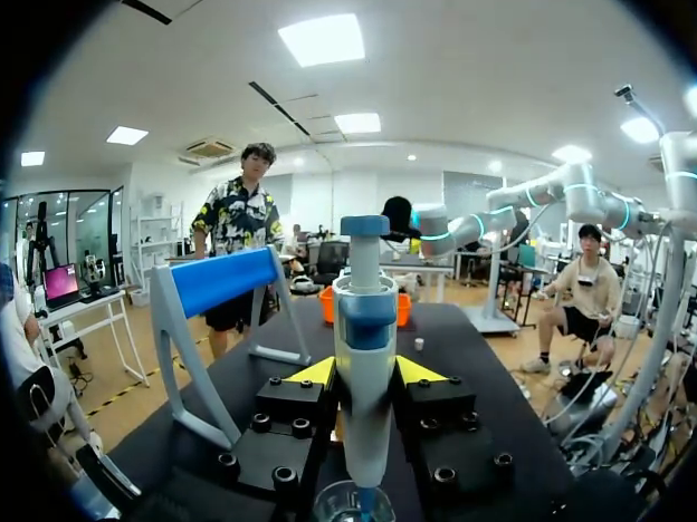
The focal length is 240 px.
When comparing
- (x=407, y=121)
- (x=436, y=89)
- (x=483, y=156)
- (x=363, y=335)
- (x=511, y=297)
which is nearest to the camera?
(x=363, y=335)

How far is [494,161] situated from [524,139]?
1.09 meters

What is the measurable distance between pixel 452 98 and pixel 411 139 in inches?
60.72

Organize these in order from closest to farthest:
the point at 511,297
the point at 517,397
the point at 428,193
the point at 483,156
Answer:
1. the point at 517,397
2. the point at 511,297
3. the point at 483,156
4. the point at 428,193

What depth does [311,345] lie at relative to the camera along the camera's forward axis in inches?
23.80

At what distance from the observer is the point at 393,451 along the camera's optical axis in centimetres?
25.7

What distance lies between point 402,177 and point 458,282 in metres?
2.72

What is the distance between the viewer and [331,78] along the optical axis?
6.194 feet

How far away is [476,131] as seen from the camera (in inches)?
112.45

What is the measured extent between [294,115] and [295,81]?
0.86m

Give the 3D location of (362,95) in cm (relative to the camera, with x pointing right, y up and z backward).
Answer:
(12.9, 192.6, -226.0)

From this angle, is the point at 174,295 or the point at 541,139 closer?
the point at 174,295

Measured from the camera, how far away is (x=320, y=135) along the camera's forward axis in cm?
354.8

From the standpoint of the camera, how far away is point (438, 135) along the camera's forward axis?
10.898 feet

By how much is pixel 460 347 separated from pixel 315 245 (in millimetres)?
3890

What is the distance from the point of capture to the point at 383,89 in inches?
82.87

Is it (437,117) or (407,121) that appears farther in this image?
(407,121)

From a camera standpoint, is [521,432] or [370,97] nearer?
[521,432]

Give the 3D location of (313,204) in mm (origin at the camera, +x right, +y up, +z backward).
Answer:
(-868, 1382, -5678)

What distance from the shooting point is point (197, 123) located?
234.4 cm

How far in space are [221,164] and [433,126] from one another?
3970 mm

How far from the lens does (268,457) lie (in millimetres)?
46

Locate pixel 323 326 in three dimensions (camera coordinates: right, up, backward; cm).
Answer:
(-8.1, -20.6, -73.1)
